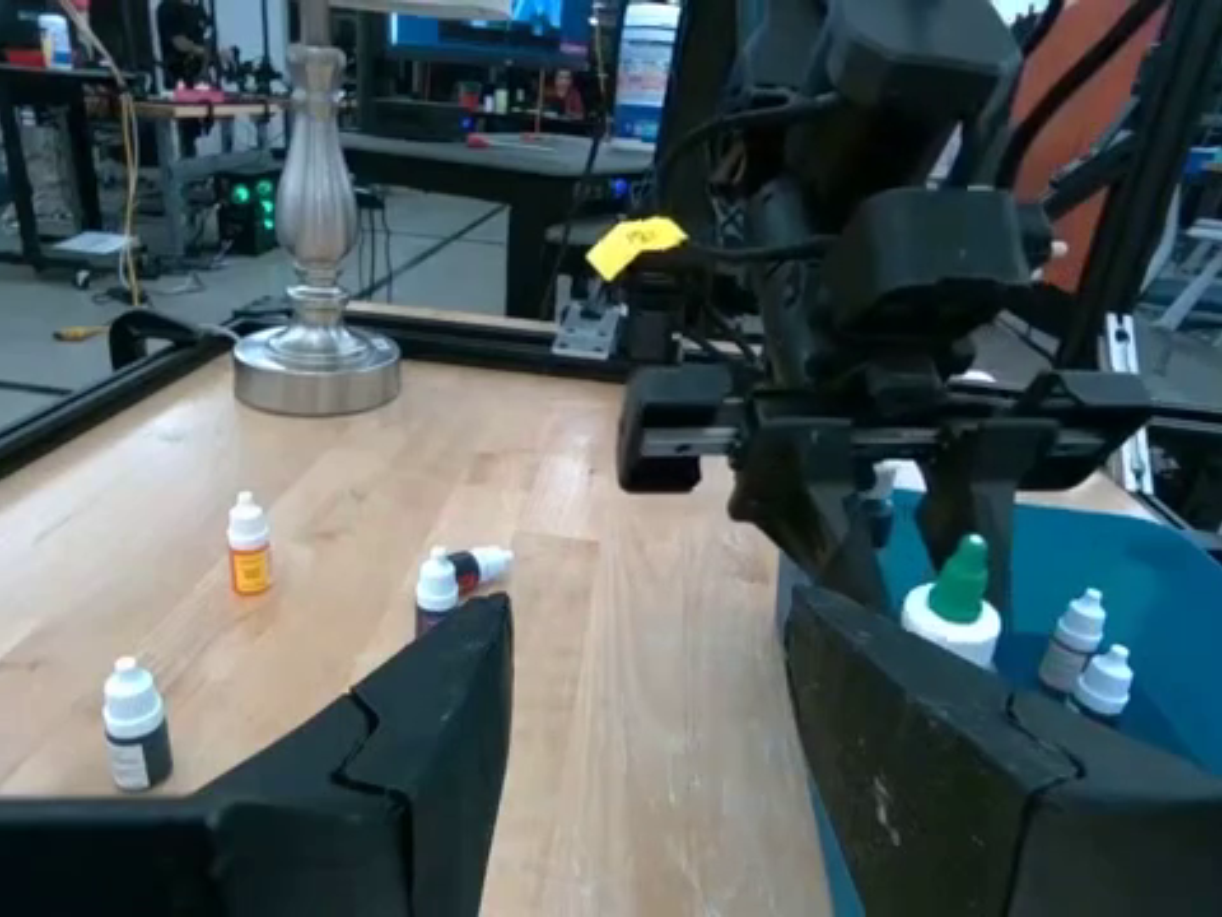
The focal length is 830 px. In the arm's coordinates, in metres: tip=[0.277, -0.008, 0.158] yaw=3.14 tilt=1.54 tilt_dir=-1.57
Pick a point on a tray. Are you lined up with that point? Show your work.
Tray: pixel (1185, 612)
Spot straight below the gripper: below the picture
Error right in the picture ≈ 0.277 m
Error up in the picture ≈ 0.219 m
Picture right, in the arm's axes = (cos(yaw), sin(yaw)) = (cos(3.14), sin(3.14)) = (-1.000, 0.002)
Picture up, in the arm's axes = (-sin(yaw), cos(yaw)) = (-0.002, -1.000)
Move = error right × picture right + error up × picture up = 0.277 × (-1.000, 0.002) + 0.219 × (-0.002, -1.000) = (-0.277, -0.218) m
New position = tip + move = (0.277, -0.008) + (-0.277, -0.218) = (0.000, -0.226) m
Distance to move = √((-0.277)² + (-0.218)²) = 0.352 m
Lined up (within 0.02 m)? 0.352 ≥ 0.02, so no
